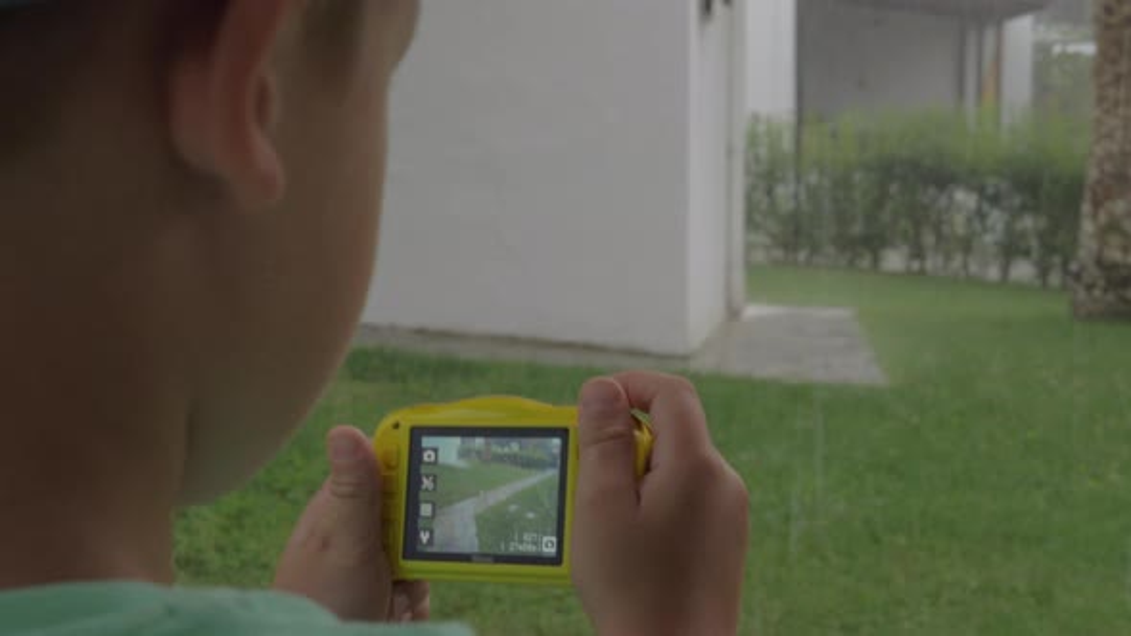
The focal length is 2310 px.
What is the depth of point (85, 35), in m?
0.613
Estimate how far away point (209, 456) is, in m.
0.667
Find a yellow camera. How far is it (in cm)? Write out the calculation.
Pixel: (484, 489)
Edges: (382, 510), (650, 453)
Apparent size = √((650 − 382)² + (510 − 453)²) = 274 px
True size ≈ 10.8 cm
Distance = focal length × true size ÷ apparent size = 2310 × 10.8 ÷ 274 = 91.1 cm
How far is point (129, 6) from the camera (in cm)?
61.6
